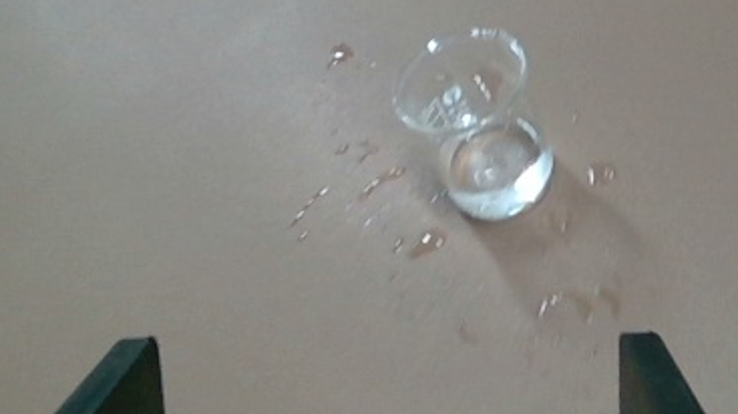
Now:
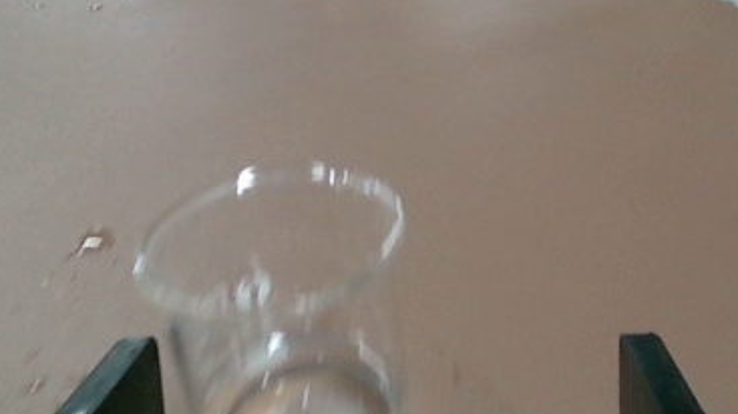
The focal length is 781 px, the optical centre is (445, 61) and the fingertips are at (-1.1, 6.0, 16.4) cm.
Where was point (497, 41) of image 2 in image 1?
out of view
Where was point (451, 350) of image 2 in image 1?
[571, 106]
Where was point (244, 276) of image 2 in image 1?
[446, 90]
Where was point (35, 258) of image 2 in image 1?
[310, 69]
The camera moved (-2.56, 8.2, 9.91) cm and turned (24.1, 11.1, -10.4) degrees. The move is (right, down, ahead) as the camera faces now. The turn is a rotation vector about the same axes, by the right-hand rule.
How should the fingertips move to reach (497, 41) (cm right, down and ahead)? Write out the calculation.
In image 1: out of view, so can't triangulate
Estimated depth ≈ 40.9 cm
Right of the camera = (x − centre x) × depth / focal length = (497 − 445) × 40.9 / 781 = 2.7 cm
Down from the camera = (y − centre y) × depth / focal length = (41 − 61) × 40.9 / 781 = -1.0 cm
Offset = (right, down, depth) − fingertips = (2.7, -1.0, 40.9) − (-1.1, 6.0, 16.4) = (3.8, -7.0, 24.5) cm
Between the fingers? no
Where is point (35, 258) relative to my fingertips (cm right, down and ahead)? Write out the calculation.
In image 1: (310, 69)
Lens distortion: small
Corrected for the turn = (310, 69) rotated by (-24.1, -11.1, 10.4) degrees = (92, 385)
Disparity in y = 385 − 258 = 127 px
Pixels from centre = 385 − 61 = 324 px
Depth = (focal length × move down − pixels from centre × move ahead) / disparity = (781 × 8.2 − 324 × 9.91) / 127 = (6404.2 − 3210.84) / 127 = 3193.36 / 127 = 25.1 cm
Right of the camera = (x − centre x) × depth / focal length = (35 − 445) × 25.1 / 781 = -13.2 cm
Down from the camera = (y − centre y) × depth / focal length = (258 − 61) × 25.1 / 781 = 6.3 cm
Offset = (right, down, depth) − fingertips = (-13.2, 6.3, 25.1) − (-1.1, 6.0, 16.4) = (-12.1, 0.3, 8.7) cm
Between the fingers? no
